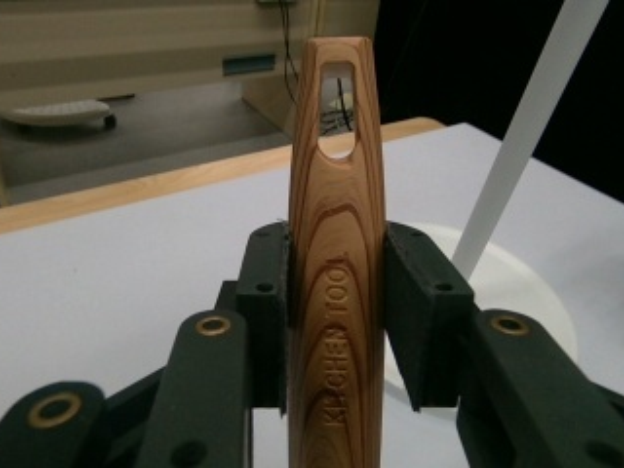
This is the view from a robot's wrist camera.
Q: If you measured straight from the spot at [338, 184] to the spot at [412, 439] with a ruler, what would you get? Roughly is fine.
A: 23 cm
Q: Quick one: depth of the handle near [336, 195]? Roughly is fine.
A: 9 cm
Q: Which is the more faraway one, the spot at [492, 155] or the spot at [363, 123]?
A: the spot at [492, 155]
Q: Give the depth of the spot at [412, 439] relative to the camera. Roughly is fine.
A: 27 cm
